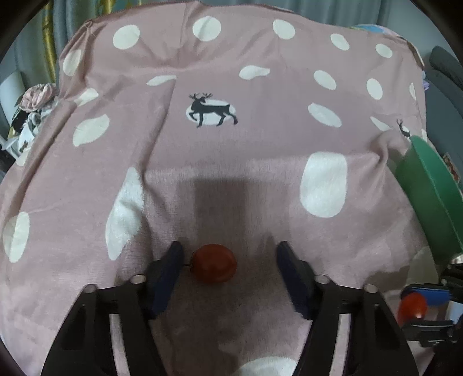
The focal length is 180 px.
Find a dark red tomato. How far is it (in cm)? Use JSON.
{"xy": [213, 263], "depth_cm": 10.3}
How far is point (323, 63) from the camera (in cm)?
33.2
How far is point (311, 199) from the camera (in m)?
0.155
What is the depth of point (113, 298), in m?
0.061
